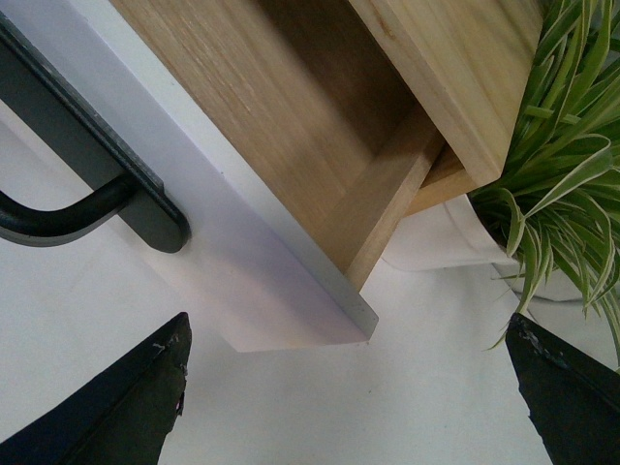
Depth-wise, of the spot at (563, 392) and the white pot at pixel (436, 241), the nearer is the spot at (563, 392).
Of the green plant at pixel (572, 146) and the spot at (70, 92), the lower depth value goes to the spot at (70, 92).
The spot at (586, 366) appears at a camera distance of 7.8cm.
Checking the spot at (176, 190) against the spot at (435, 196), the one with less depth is the spot at (176, 190).
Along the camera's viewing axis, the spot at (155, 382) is 8.0cm out.
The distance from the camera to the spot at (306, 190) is 21.2cm.
